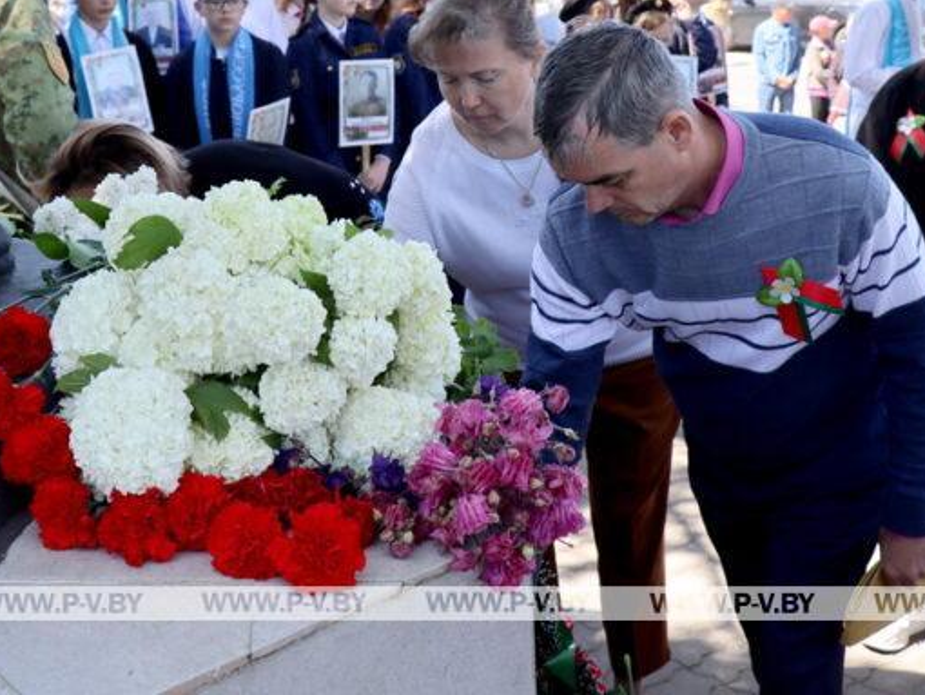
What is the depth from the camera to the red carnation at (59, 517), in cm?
204.5
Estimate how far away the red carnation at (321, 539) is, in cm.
195.7
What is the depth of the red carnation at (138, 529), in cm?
201.8
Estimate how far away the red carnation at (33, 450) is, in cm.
209.4
